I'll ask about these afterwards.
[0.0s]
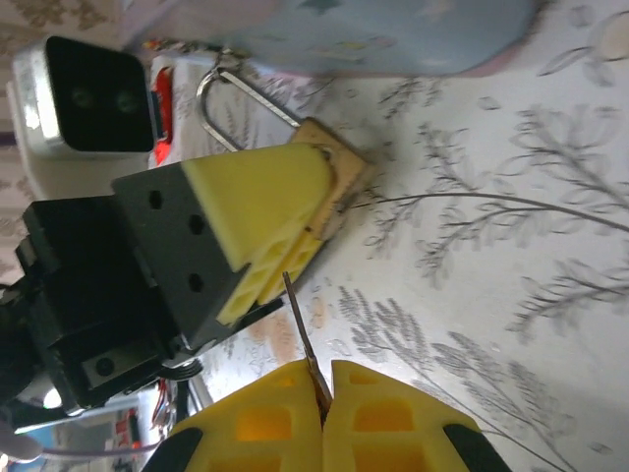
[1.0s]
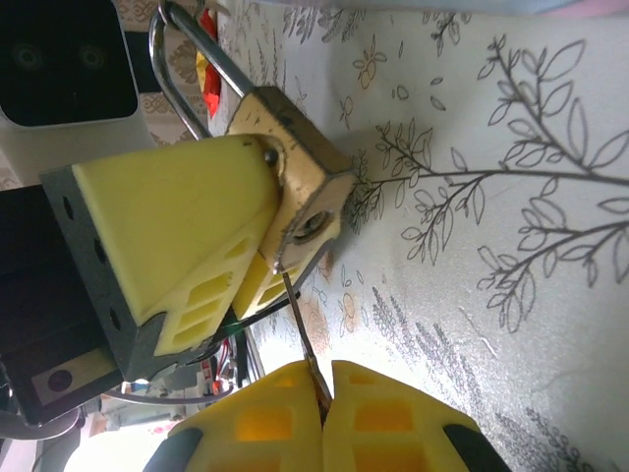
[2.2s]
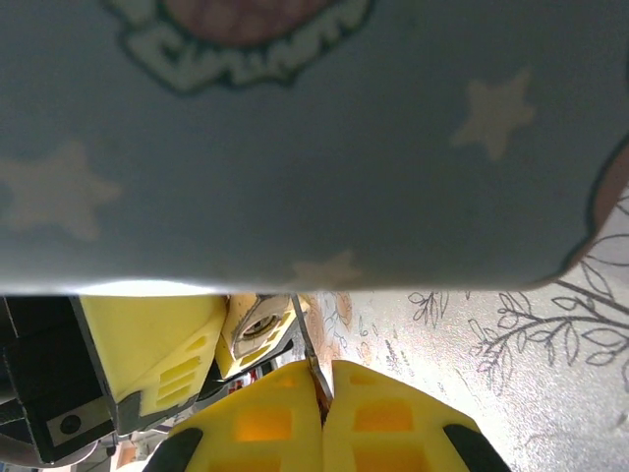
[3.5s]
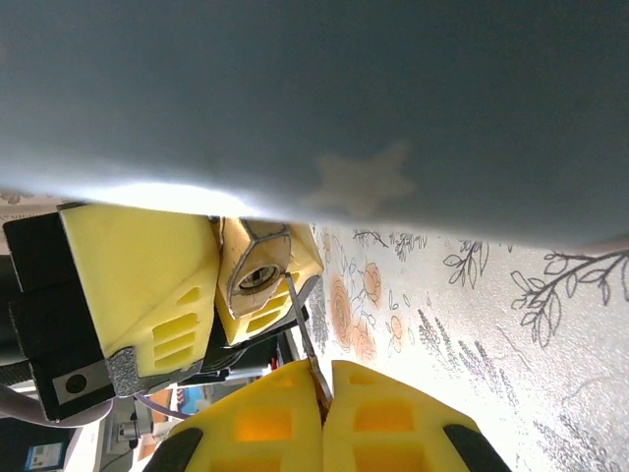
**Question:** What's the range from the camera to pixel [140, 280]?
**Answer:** 0.078 metres

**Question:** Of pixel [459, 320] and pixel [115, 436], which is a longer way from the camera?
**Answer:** Pixel [115, 436]

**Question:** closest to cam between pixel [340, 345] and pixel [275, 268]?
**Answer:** Pixel [275, 268]

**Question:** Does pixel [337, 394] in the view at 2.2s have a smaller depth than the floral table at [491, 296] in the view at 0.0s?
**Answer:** Yes

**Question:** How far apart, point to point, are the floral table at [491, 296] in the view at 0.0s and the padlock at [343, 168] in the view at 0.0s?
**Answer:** 0.053 metres

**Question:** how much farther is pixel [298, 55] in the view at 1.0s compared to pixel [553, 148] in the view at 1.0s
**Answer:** 0.105 metres

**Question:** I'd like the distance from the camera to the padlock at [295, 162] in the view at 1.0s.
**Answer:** 0.068 metres

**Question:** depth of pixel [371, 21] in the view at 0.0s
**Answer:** 0.076 metres

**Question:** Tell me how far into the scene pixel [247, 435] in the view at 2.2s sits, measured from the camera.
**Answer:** 0.068 metres

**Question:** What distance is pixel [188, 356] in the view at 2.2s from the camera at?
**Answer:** 0.092 metres

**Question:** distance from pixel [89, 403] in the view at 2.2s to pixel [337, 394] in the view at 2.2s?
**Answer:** 0.108 metres

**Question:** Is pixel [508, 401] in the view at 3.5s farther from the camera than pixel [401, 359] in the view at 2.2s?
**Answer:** No

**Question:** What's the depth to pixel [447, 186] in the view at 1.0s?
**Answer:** 0.077 metres

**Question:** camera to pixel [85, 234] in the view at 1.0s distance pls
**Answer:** 0.080 metres

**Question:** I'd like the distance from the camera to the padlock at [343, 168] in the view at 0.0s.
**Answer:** 0.113 metres

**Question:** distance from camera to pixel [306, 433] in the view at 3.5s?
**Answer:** 0.062 metres

